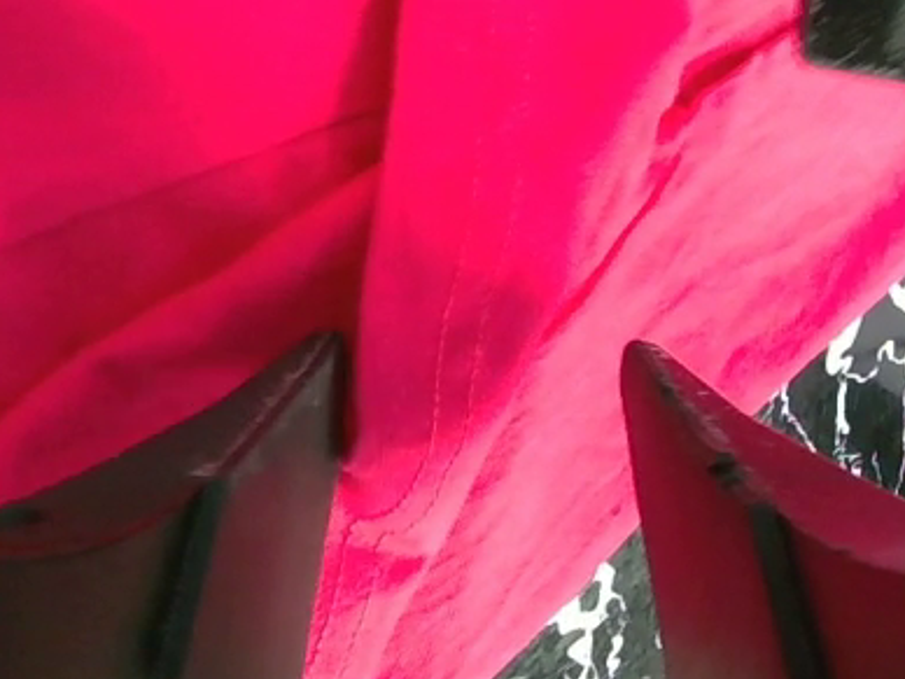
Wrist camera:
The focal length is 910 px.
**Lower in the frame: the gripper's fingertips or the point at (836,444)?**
the point at (836,444)

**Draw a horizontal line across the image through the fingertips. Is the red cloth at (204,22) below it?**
no

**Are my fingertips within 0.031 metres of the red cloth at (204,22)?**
no

